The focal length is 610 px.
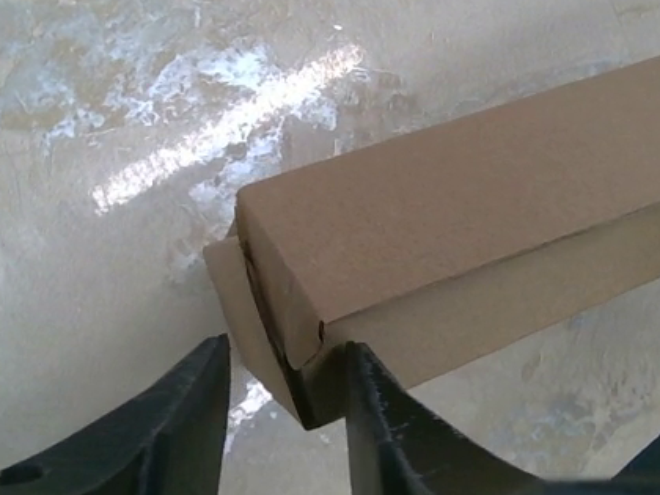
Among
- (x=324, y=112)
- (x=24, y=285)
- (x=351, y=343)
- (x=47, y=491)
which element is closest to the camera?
(x=47, y=491)

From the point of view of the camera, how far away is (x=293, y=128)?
0.242 m

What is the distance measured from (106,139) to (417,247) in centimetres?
13.6

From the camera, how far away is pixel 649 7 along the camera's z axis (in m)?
0.294

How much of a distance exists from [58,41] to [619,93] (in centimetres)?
18.8

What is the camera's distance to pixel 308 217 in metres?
0.147

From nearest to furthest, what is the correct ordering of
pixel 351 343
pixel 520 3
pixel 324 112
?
pixel 351 343, pixel 324 112, pixel 520 3

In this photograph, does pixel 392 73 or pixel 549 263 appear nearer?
pixel 549 263

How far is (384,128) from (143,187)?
0.099 m

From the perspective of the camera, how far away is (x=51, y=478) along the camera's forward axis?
0.226ft

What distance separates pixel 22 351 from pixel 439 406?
0.163 metres

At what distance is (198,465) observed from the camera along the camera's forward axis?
112mm

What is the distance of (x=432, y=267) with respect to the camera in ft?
0.450

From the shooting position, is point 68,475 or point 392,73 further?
point 392,73

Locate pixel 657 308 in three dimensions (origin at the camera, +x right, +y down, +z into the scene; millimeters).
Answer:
(155, 29, 290)

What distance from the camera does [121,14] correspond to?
225mm

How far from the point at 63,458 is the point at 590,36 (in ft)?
0.937

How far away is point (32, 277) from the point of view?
0.214 m

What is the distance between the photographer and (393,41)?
0.838ft

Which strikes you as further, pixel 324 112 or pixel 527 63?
pixel 527 63

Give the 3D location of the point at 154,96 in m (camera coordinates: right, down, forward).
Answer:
(-0.065, -0.056, 0.227)

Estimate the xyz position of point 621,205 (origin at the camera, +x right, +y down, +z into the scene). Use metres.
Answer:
(0.069, -0.010, 0.146)

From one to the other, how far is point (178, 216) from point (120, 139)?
35 mm
